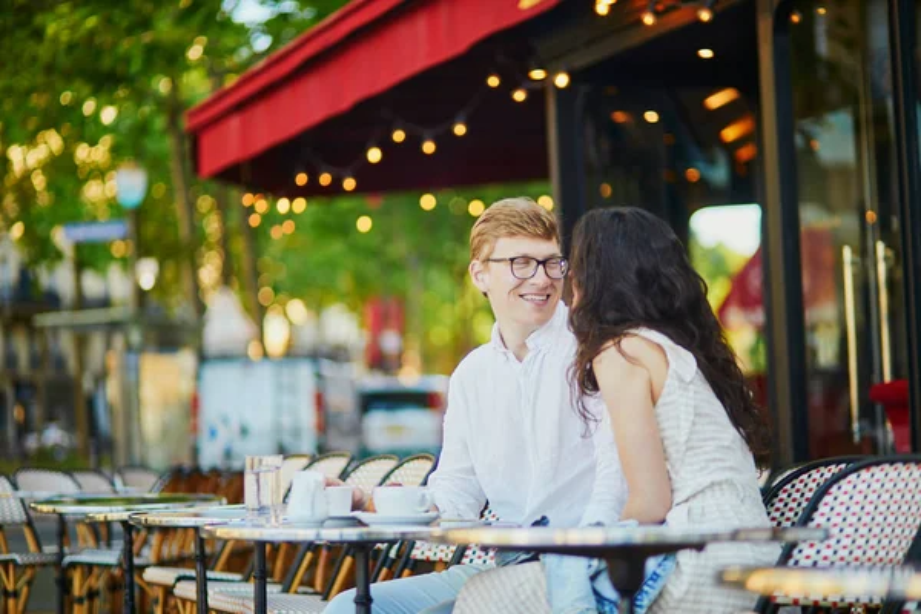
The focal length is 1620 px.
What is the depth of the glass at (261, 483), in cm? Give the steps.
Edges: (272, 455), (272, 519)
True size ≈ 18.2 cm
Size in the image = 519 - 455 = 64 px
Depth = focal length × true size / size in the image = 1620 × 18.2 / 64 = 460.7 cm
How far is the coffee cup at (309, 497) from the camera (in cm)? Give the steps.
Edges: (306, 470), (306, 523)
True size ≈ 13.4 cm
Size in the image = 523 - 470 = 53 px
Depth = focal length × true size / size in the image = 1620 × 13.4 / 53 = 409.6 cm
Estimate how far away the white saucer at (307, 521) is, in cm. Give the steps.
Edges: (282, 521), (324, 523)
True size ≈ 10.6 cm
Size in the image = √((324 - 282)² + (523 - 521)²) = 42 px
Depth = focal length × true size / size in the image = 1620 × 10.6 / 42 = 408.9 cm
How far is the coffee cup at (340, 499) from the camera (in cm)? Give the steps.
Edges: (338, 485), (338, 516)
True size ≈ 8.1 cm
Size in the image = 516 - 485 = 31 px
Depth = focal length × true size / size in the image = 1620 × 8.1 / 31 = 423.3 cm
